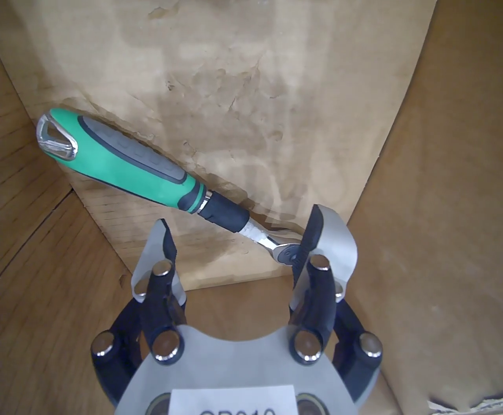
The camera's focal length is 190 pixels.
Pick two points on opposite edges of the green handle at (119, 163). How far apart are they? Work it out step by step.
True size ≈ 2.7 cm
Opposite edges: (110, 184), (131, 139)
Size in pixels = sqrt((131 - 110)^2 + (184 - 139)^2) = 50 px
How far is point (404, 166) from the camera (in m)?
0.13
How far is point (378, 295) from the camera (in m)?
0.17
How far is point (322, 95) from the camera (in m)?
0.11
